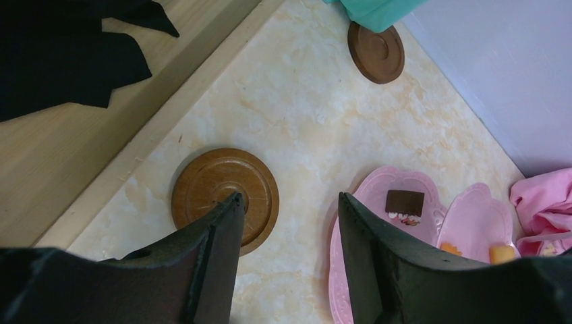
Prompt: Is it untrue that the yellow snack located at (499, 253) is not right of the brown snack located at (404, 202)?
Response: yes

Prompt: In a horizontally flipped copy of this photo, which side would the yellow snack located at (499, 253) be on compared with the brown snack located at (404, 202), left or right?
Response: left

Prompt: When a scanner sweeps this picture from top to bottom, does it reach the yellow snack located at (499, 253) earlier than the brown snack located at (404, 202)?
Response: no

